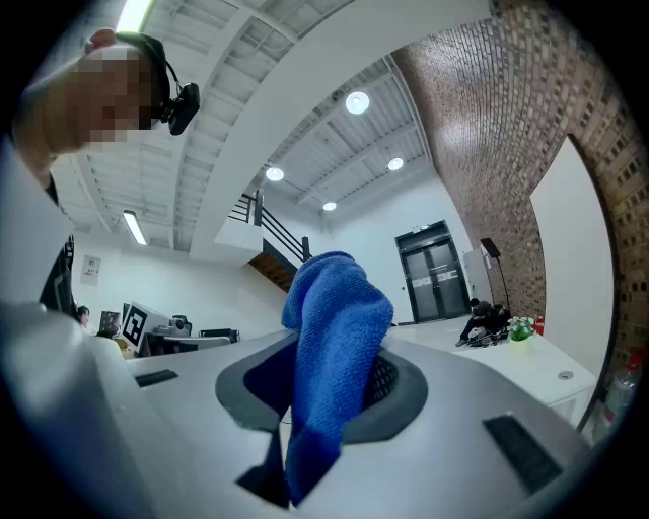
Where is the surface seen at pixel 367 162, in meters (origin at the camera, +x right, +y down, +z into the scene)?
(1.663, -3.609, 5.311)

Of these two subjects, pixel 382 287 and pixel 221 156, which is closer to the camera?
pixel 221 156

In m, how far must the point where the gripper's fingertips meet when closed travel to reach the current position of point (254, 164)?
1.656

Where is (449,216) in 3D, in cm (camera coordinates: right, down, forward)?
(426.6, -133.5, 429.9)

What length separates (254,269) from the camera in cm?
447.5

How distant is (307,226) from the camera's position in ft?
22.352

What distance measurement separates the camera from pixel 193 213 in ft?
6.944

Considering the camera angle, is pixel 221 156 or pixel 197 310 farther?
pixel 197 310

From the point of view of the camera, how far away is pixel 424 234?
492.5 centimetres

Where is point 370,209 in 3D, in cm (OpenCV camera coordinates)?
(200.1, -201.7, 638.7)

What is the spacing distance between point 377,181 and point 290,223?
4.193 meters

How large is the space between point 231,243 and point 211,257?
0.967 metres

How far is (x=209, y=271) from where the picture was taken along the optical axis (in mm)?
3458

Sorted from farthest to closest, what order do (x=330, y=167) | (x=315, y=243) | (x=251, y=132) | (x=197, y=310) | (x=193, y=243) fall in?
1. (x=315, y=243)
2. (x=330, y=167)
3. (x=197, y=310)
4. (x=193, y=243)
5. (x=251, y=132)

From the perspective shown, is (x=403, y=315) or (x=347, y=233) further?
(x=347, y=233)

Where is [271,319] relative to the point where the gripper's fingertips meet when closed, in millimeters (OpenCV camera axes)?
(-1620, 1908, 4216)

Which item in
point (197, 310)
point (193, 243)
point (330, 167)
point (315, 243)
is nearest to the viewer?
point (193, 243)

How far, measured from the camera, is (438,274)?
446.5 cm

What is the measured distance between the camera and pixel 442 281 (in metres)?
4.350

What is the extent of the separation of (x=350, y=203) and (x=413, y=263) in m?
3.899

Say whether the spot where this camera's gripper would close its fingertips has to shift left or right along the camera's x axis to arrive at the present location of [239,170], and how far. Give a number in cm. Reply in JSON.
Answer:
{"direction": "left", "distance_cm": 84.9}

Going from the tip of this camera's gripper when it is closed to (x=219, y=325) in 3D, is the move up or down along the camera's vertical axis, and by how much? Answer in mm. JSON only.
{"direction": "down", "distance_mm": 1721}

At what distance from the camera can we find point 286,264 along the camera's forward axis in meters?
4.132

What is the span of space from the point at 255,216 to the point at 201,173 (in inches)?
82.53

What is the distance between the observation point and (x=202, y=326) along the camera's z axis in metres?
2.900

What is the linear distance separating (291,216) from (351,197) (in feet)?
9.821

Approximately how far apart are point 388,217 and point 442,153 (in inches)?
121.40
